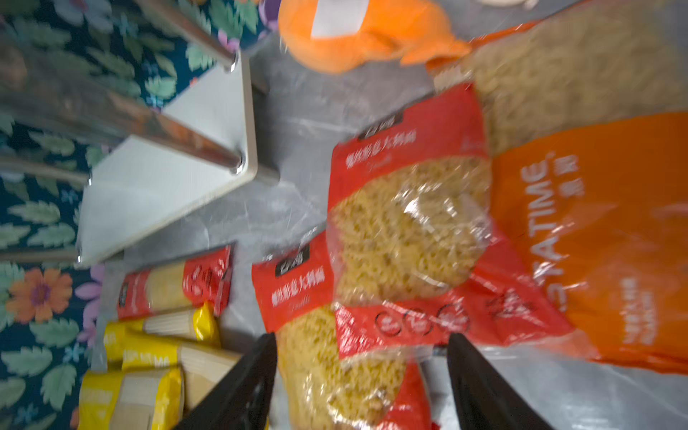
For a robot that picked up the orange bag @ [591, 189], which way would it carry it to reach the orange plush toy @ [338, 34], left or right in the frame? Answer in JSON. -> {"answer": "left"}
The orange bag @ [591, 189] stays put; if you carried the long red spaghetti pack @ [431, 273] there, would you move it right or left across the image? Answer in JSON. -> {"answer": "right"}
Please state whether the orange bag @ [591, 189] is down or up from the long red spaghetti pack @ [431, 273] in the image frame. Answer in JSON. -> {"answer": "up"}
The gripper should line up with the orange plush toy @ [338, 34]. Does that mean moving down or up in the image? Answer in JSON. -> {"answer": "up"}
